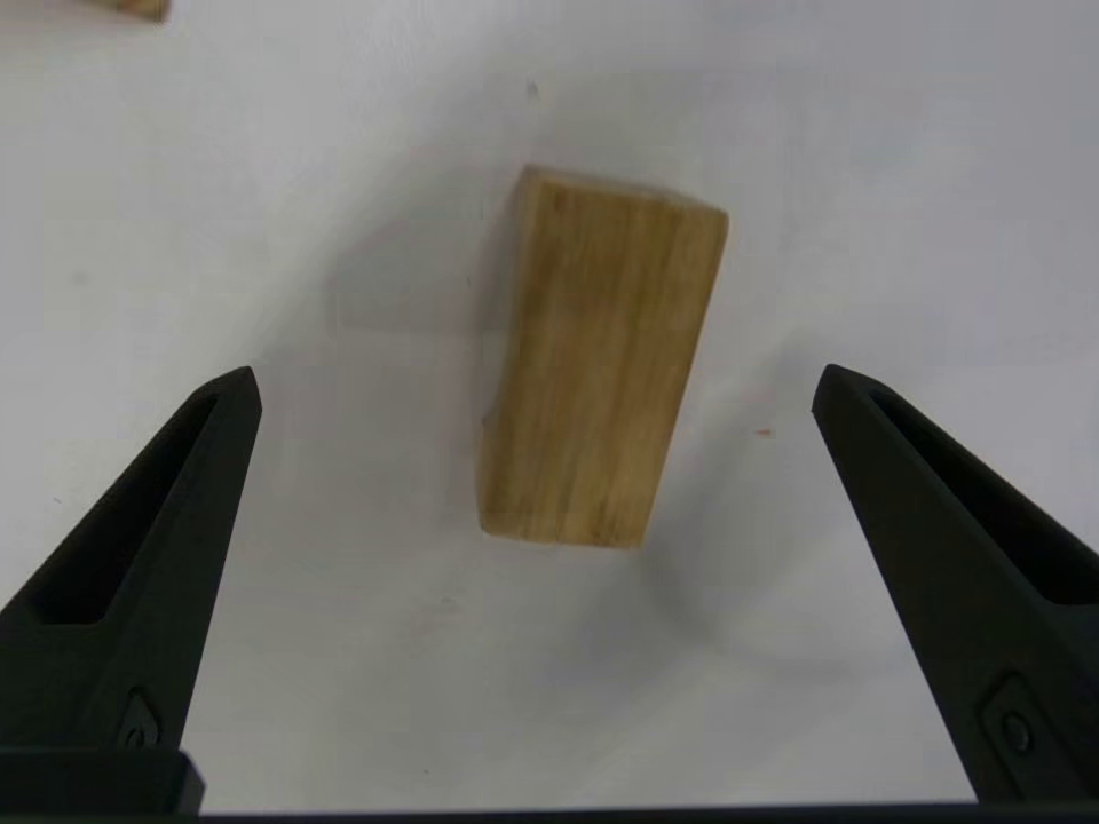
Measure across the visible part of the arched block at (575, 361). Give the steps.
True size ≈ 3.0 cm
Edges: (506, 349), (687, 382)
Size in the image = √((687 − 506)² + (382 − 349)²) = 184 px
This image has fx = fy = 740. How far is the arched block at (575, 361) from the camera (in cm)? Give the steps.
Distance = focal length × true size / size in the image = 740 × 3.0 / 184 = 12.1 cm
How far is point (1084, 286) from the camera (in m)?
0.15
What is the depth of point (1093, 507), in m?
0.17
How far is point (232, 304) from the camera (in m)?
0.14
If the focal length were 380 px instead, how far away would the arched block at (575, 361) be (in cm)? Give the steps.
Distance = focal length × true size / size in the image = 380 × 3.0 / 184 = 6.2 cm
